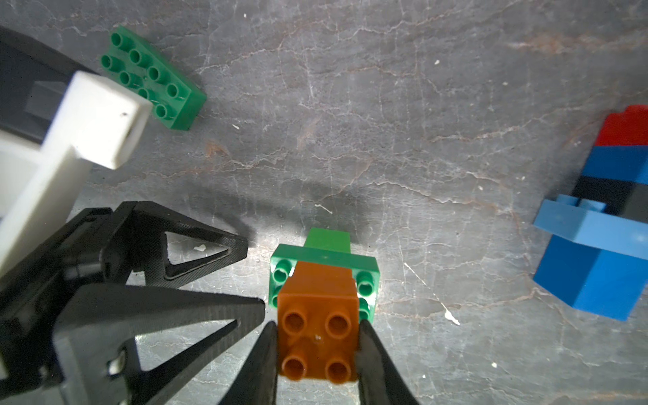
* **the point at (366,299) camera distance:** 13 cm
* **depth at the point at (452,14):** 15 cm
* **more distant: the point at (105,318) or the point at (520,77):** the point at (520,77)
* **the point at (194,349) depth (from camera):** 12 cm
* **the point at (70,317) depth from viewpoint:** 8 cm
